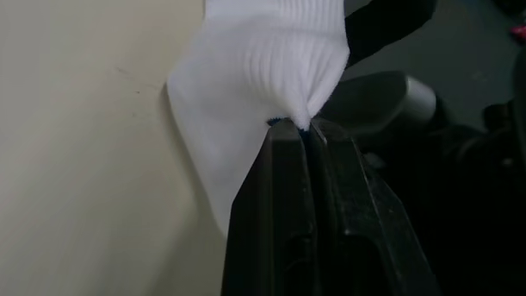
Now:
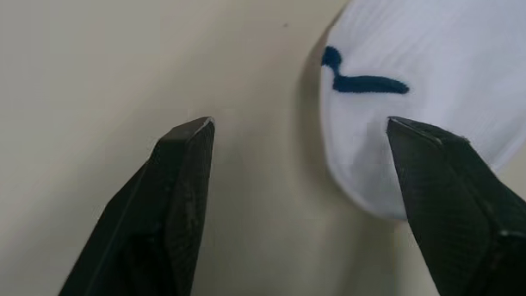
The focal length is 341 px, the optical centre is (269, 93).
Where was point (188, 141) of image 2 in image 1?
on the gripper
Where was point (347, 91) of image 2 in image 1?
moved
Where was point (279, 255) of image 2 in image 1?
out of view
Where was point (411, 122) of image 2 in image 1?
on the gripper
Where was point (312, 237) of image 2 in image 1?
out of view
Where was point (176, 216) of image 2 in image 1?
on the gripper
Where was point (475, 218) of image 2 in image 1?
on the gripper
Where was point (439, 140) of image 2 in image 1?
on the gripper
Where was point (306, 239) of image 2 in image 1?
out of view
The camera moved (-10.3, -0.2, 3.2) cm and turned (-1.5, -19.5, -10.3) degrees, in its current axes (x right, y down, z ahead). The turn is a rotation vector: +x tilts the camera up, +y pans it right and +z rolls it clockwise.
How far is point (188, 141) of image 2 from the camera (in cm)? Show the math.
Match in image 1: it moves with the camera, so can't triangulate
Depth by eye ~ 7.3 cm
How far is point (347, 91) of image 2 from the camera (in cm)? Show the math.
Match in image 1: it moved, so can't triangulate
Depth by eye ~ 10.6 cm
